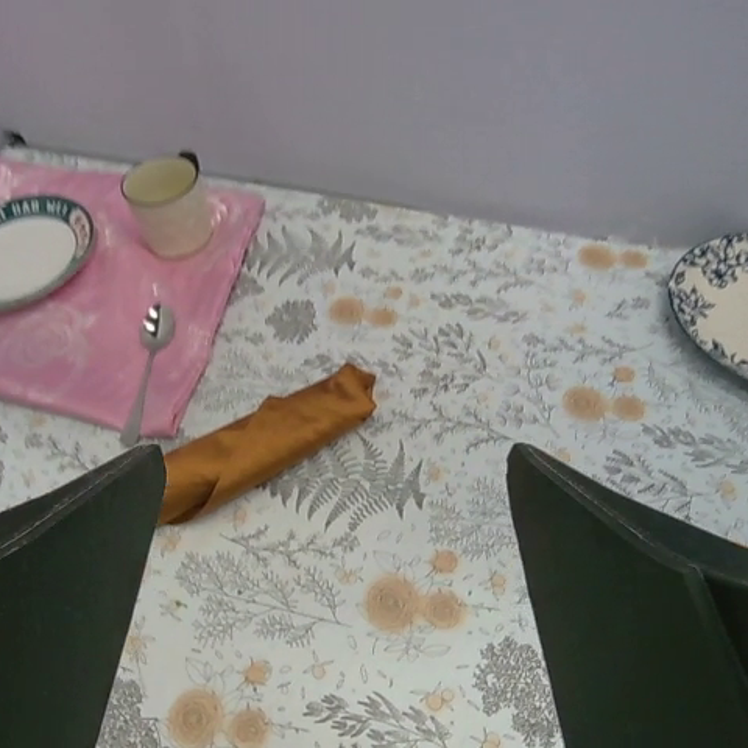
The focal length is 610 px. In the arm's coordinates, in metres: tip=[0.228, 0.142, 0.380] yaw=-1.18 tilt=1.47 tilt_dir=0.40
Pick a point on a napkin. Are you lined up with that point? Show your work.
Napkin: pixel (246, 452)
Where the gripper would land if lowered vertically: (378, 689)
Error right in the image ≈ -0.109 m
Error up in the image ≈ 0.185 m
Image right, in the arm's axes = (cos(yaw), sin(yaw)) = (cos(-1.18), sin(-1.18)) = (0.381, -0.925)
Image up, in the arm's axes = (-sin(yaw), cos(yaw)) = (0.925, 0.381)
Move = error right × image right + error up × image up = -0.109 × (0.381, -0.925) + 0.185 × (0.925, 0.381) = (0.130, 0.171) m
New position = tip + move = (0.228, 0.142) + (0.130, 0.171) = (0.358, 0.313) m
Distance to move = √(0.130² + 0.171²) = 0.215 m
Lined up (within 0.02 m)? 0.215 ≥ 0.02, so no
